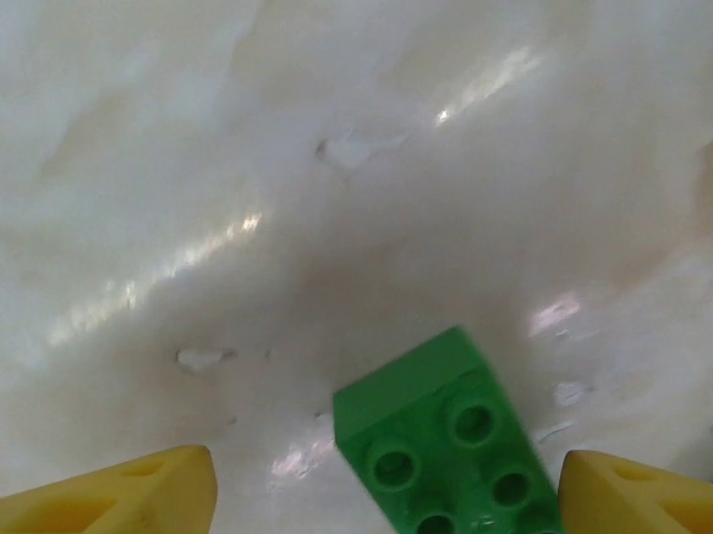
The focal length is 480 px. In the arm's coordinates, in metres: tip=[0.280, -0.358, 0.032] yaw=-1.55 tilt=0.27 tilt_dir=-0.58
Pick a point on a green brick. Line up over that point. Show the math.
Green brick: at (428, 430)
Spot straight below the gripper: (387, 472)
Gap right in the image: about 0.006 m
Gap up in the image: about 0.013 m
Image right, in the arm's axes = (cos(yaw), sin(yaw)) = (cos(-1.55), sin(-1.55)) = (0.021, -1.000)
Image up, in the arm's axes = (-sin(yaw), cos(yaw)) = (1.000, 0.021)
Move = gap right * image right + gap up * image up = 0.006 * (0.021, -1.000) + 0.013 * (1.000, 0.021) = (0.013, -0.006) m
New position = tip + move = (0.280, -0.358) + (0.013, -0.006) = (0.293, -0.364) m
Distance to move = sqrt(0.013^2 + (-0.006)^2) = 0.014 m
Lined up before the move (within 0.02 m)? 0.014 < 0.02, so yes
